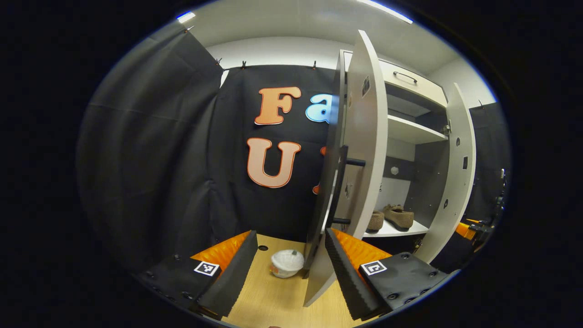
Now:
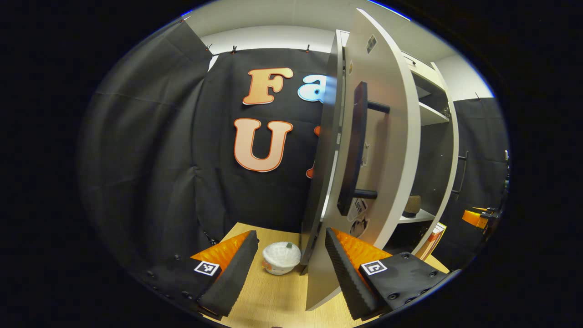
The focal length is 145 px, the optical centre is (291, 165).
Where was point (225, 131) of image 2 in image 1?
[239, 148]
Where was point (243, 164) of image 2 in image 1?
[256, 180]
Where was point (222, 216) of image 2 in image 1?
[234, 225]
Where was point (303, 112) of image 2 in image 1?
[310, 133]
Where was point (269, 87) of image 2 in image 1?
[279, 107]
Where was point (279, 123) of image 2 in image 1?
[288, 144]
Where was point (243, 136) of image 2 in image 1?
[256, 155]
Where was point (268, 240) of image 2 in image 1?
[276, 248]
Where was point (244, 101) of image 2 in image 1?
[256, 121]
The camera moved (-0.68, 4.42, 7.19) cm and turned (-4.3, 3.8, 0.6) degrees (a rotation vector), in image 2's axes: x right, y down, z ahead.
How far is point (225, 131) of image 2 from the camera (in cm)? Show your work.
Same point in image 1: (239, 148)
Lens distortion: too large to triangulate
Estimated depth ≈ 74.2 cm
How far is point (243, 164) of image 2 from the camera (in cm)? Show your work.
Same point in image 1: (256, 180)
Lens distortion: small
Corrected for the turn = (256, 180) rotated by (4.3, -3.8, -0.6) degrees = (246, 170)
Shift in y = 170 − 164 = 6 px, too small to triangulate
Estimated depth ≈ 76.2 cm
